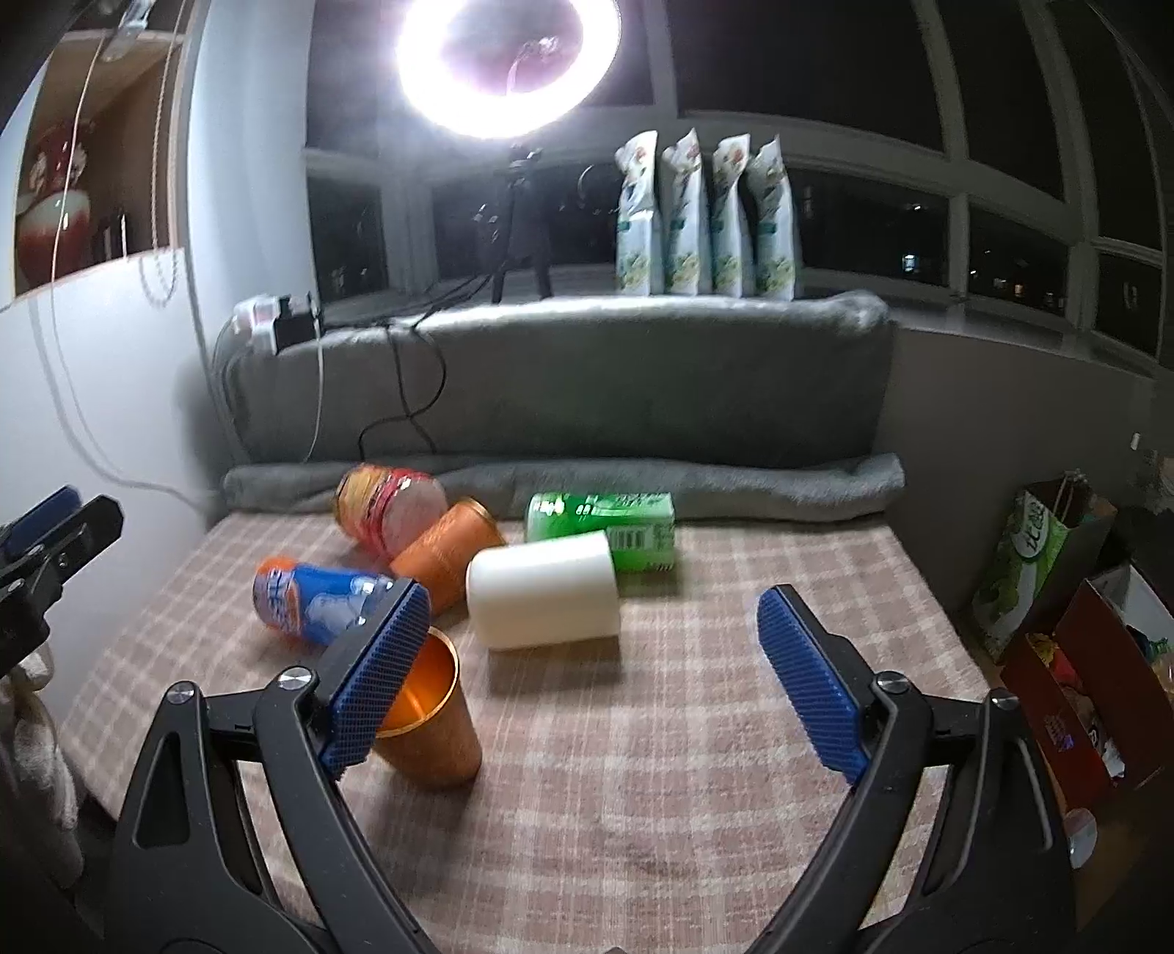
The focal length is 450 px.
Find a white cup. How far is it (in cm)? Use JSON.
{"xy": [548, 591], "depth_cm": 27.3}
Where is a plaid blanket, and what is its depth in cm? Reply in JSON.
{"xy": [650, 800], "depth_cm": 19.1}
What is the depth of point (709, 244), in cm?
52.4
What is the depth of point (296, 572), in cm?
28.9
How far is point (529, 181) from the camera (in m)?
0.447
